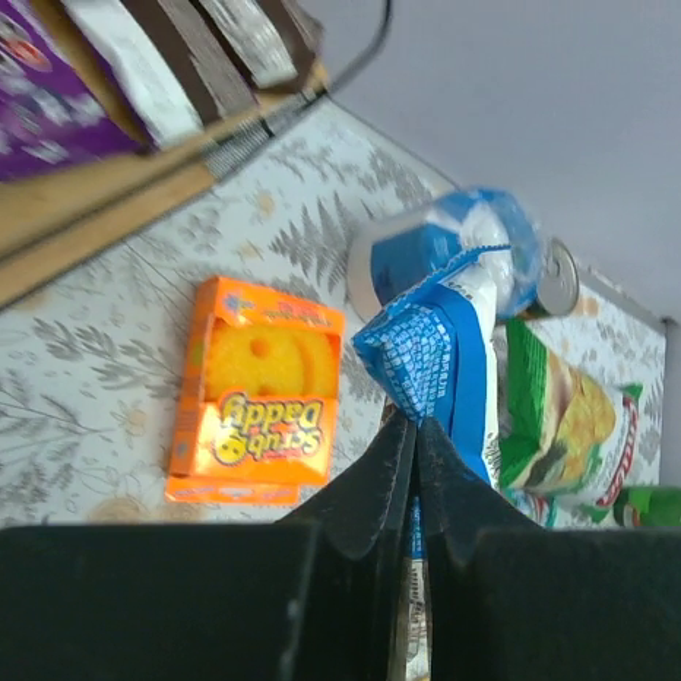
Does the orange pack surpass 5 centimetres in width? Reply YES or NO.
YES

Tell me how long the orange pack is, end to end.
Around 15.9 centimetres

